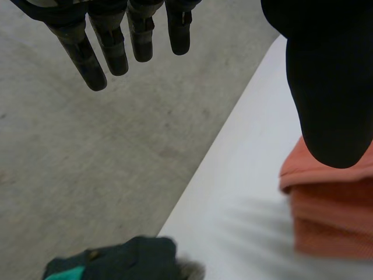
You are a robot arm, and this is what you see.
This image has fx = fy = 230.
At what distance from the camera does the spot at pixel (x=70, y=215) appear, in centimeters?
roughly 56.6 cm
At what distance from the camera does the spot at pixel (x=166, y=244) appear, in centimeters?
roughly 35.7 cm
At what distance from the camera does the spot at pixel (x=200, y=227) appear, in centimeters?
roughly 44.7 cm
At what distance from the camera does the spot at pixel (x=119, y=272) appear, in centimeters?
roughly 31.2 cm
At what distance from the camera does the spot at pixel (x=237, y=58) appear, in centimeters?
roughly 81.4 cm
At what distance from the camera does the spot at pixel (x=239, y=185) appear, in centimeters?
roughly 42.2 cm
